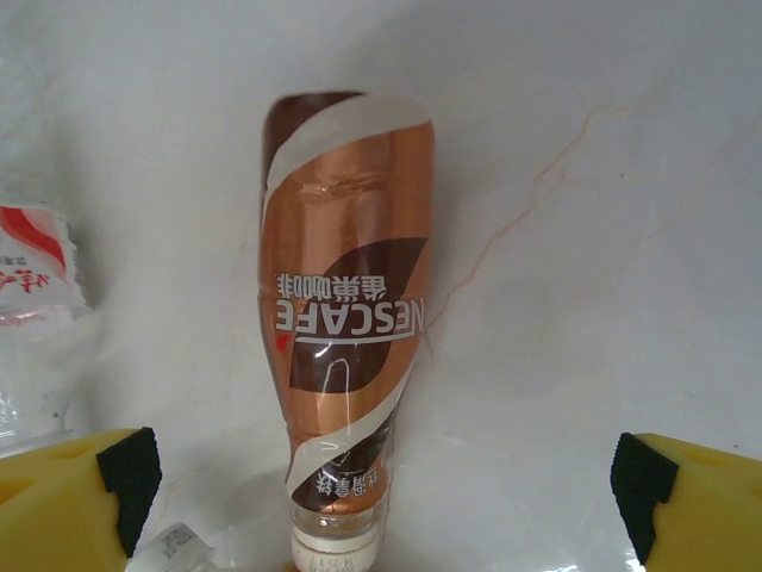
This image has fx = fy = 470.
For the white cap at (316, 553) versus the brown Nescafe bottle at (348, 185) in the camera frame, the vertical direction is down.
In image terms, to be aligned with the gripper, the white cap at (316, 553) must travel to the right.
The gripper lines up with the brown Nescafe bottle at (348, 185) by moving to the left.
